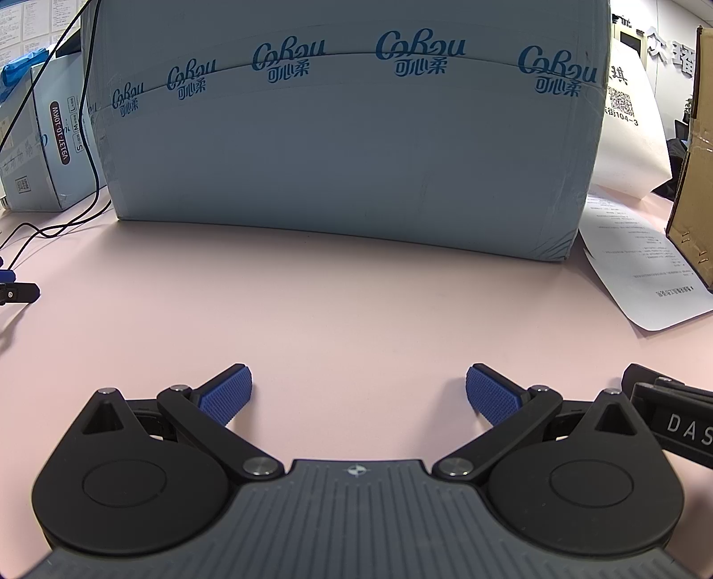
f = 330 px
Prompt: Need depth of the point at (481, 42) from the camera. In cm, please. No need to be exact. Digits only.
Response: 15

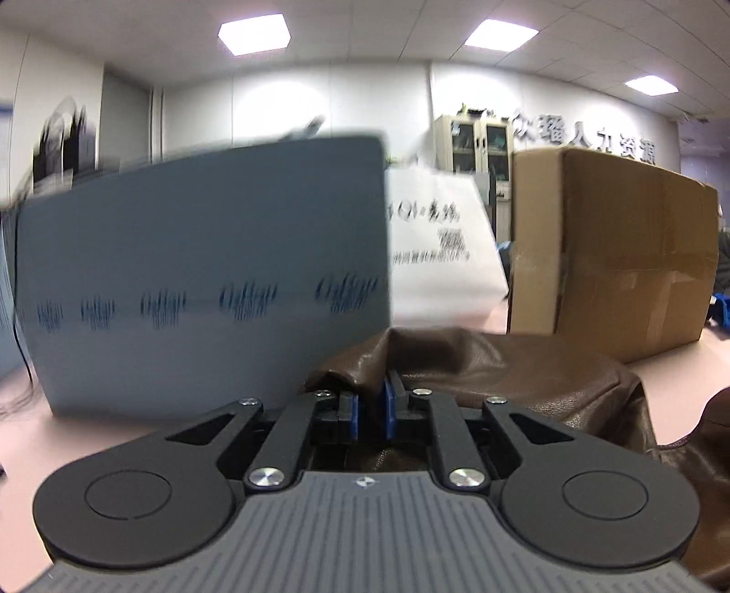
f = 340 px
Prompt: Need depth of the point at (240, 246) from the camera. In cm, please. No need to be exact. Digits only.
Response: 28

